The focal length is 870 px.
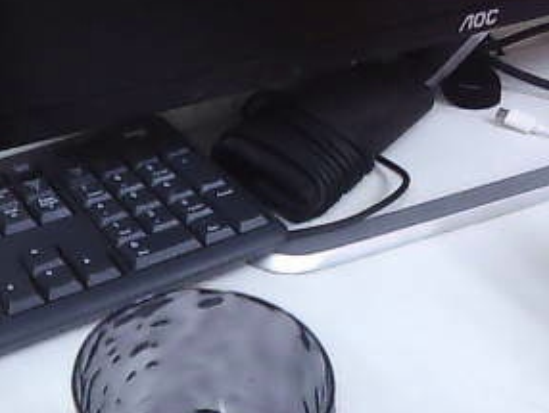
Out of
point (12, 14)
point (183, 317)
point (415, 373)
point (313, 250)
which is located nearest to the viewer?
point (183, 317)

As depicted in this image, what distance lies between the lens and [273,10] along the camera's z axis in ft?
1.348

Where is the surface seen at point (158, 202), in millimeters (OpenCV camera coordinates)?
(-59, -2, 439)

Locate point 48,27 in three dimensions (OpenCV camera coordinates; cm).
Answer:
(-9.2, -7.3, 35.7)

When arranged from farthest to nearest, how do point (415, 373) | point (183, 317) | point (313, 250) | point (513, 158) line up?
1. point (513, 158)
2. point (313, 250)
3. point (415, 373)
4. point (183, 317)

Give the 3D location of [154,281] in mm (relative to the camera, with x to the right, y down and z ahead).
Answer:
(-55, 35, 399)

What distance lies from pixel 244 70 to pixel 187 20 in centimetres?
4.4

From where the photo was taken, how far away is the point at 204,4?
39.0 cm

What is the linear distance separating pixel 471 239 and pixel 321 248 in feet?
0.273

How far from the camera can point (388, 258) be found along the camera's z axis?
455mm

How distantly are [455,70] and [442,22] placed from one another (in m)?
0.114

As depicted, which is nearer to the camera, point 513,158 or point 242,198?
point 242,198

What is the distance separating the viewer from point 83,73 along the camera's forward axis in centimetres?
37.7

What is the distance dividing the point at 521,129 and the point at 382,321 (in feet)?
0.645

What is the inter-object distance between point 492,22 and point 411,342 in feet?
0.616

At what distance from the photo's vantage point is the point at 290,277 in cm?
43.6

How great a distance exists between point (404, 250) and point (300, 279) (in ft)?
0.198

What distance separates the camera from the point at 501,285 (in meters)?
0.442

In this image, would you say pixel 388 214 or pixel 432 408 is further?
pixel 388 214

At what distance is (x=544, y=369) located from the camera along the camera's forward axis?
15.54 inches

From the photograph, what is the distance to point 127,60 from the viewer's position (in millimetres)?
385

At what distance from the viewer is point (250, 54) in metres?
0.419

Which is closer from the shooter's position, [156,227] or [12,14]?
[12,14]
